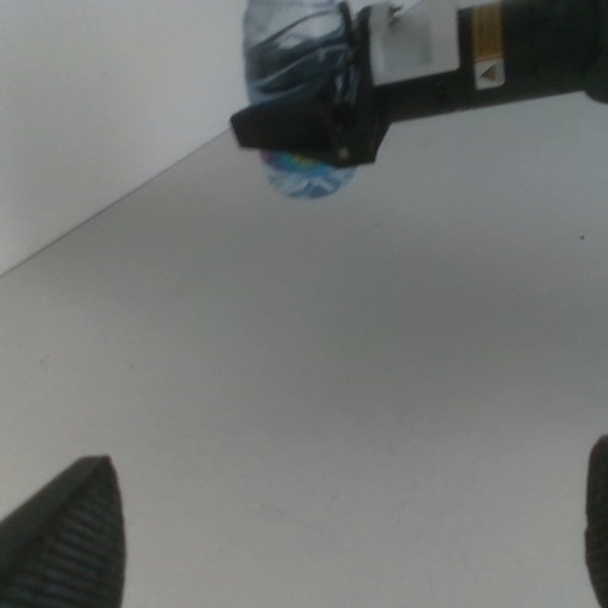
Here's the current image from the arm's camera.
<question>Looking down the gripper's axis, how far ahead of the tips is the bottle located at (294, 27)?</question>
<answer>Estimated 33.4 centimetres.</answer>
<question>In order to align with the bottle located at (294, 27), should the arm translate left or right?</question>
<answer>Looks like left.</answer>
